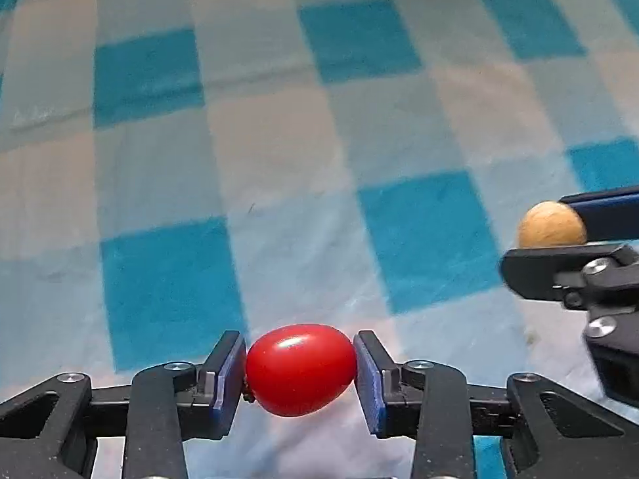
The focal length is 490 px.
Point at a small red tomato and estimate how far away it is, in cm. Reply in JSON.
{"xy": [297, 367], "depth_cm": 13.4}
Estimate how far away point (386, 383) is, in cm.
10.7
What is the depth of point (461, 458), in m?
0.07
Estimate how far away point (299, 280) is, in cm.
19.5
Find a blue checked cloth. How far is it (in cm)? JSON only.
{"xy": [188, 109], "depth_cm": 22.3}
